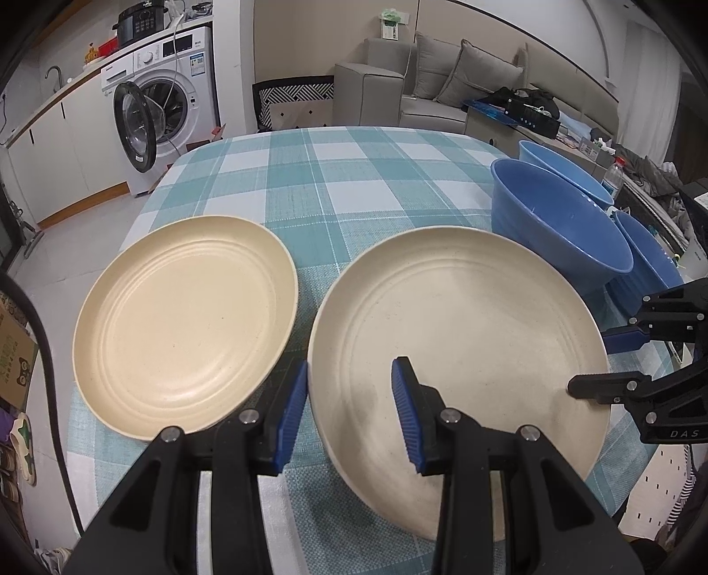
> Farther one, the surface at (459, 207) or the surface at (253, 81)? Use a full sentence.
Comparing how far the surface at (459, 207) and the surface at (253, 81) are from the camera, the farther is the surface at (253, 81).
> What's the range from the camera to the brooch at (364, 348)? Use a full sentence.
This image doesn't seem to have a brooch in it.
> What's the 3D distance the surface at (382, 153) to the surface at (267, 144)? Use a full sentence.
As the crow flies, the surface at (382, 153) to the surface at (267, 144) is 20.2 cm.
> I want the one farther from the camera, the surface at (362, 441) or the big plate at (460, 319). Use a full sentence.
For the surface at (362, 441) versus the big plate at (460, 319), the deeper object is the big plate at (460, 319).
